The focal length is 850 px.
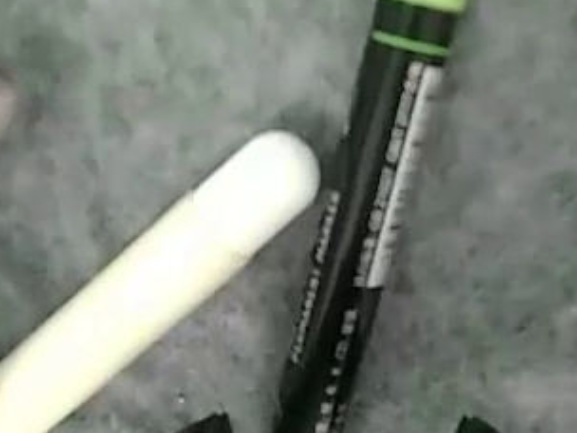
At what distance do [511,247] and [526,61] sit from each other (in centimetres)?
2.5

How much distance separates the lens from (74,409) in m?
0.133

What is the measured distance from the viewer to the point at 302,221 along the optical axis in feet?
0.394

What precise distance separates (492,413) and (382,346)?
0.81 inches

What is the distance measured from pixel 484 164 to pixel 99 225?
54 millimetres

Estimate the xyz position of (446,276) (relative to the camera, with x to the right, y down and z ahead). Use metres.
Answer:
(0.023, 0.008, 0.121)

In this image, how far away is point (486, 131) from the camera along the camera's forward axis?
0.114m

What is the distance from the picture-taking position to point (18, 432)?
126 mm

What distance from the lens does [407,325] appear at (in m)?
0.124

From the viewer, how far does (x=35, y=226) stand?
12.2 cm

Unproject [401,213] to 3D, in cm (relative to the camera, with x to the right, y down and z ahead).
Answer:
(1.5, 0.0, 11.5)

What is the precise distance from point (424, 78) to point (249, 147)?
0.024 metres

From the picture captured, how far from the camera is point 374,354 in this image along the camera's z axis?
0.126 metres

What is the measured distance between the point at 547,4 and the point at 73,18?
0.194ft

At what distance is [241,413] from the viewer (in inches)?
5.17

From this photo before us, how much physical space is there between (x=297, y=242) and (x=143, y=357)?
0.030 meters

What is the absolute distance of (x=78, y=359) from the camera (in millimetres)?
123

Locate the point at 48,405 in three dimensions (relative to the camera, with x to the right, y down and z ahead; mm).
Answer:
(-36, 28, 125)
